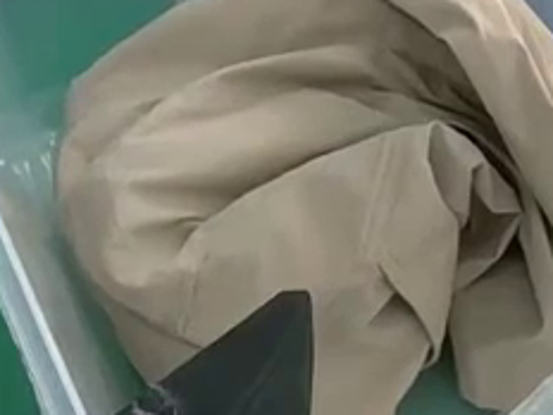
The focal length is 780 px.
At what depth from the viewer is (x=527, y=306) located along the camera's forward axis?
15.29 inches

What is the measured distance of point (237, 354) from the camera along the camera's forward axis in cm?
8.4

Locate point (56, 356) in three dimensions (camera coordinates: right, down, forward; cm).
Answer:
(-4.6, 3.2, 17.3)

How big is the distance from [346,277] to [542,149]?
0.106 meters

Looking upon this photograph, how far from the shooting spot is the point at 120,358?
45.5 cm

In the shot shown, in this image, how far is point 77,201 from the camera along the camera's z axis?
1.323 feet

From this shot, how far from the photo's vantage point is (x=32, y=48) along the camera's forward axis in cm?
63.1

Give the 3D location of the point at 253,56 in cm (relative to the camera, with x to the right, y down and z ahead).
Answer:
(-1.1, -8.5, 43.9)

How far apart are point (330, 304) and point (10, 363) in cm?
21.3

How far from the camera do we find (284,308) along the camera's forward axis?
0.097 metres

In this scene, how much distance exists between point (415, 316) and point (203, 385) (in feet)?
0.985

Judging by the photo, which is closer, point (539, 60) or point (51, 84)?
point (539, 60)

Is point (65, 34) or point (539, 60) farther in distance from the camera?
point (65, 34)

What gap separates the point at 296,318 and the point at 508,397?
339 mm

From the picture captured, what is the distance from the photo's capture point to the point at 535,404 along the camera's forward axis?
0.553ft

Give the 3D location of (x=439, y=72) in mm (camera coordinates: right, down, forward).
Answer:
(85, -70, 394)

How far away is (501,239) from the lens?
0.388 m

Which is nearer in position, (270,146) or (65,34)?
(270,146)

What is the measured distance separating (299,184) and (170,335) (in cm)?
8.9

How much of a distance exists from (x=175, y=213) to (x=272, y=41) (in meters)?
0.128

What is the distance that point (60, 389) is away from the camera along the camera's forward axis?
16.9 centimetres
